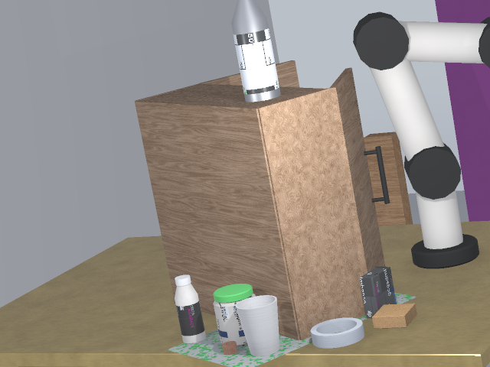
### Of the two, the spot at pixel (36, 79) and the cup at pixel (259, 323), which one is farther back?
It would be the spot at pixel (36, 79).

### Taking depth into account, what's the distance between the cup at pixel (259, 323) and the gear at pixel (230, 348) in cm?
Around 9 centimeters, point to point.

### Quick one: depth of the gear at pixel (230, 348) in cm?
The gear at pixel (230, 348) sits about 268 centimeters away.

